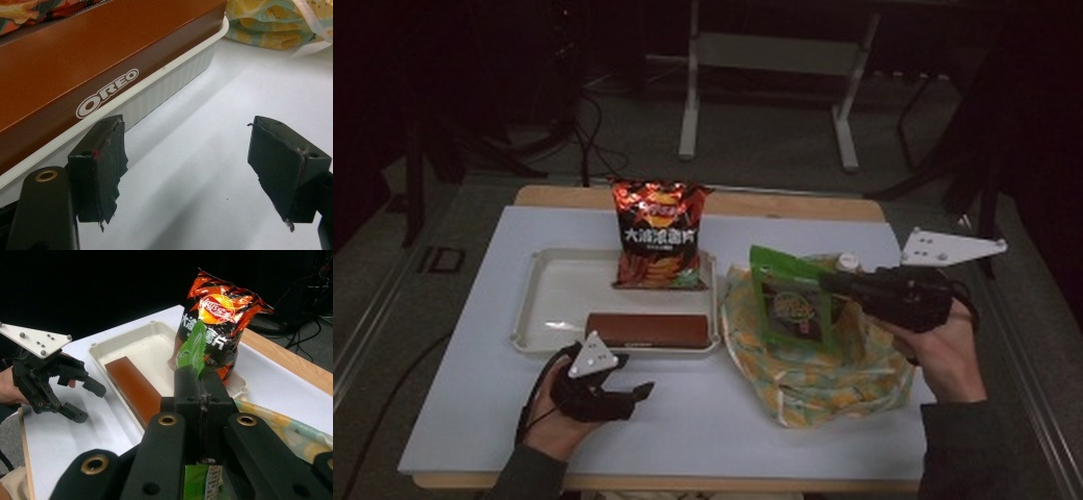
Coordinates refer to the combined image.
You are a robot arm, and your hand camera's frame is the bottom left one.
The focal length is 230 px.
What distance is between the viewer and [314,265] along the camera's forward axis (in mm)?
1345

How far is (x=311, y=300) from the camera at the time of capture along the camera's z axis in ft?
5.253

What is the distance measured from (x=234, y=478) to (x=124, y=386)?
0.334 meters

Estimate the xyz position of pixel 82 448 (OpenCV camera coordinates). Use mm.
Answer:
(-137, 120, 373)

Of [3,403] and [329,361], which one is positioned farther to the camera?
[329,361]

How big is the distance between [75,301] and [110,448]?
1.061m

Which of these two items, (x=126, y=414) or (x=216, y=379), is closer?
(x=216, y=379)

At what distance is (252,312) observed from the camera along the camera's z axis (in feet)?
1.091

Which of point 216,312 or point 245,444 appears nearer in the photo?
point 245,444

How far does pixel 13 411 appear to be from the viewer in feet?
1.285

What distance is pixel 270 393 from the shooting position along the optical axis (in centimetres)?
42.7

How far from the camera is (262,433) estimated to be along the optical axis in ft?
0.215

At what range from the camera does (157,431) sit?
0.067m

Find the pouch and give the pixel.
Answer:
[191,348]

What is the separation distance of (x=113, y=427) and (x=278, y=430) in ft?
0.900

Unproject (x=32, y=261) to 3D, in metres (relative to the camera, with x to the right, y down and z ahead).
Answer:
(-0.600, -0.508, 1.021)

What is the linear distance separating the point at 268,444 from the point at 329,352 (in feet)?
5.737

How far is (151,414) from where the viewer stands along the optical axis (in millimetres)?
339
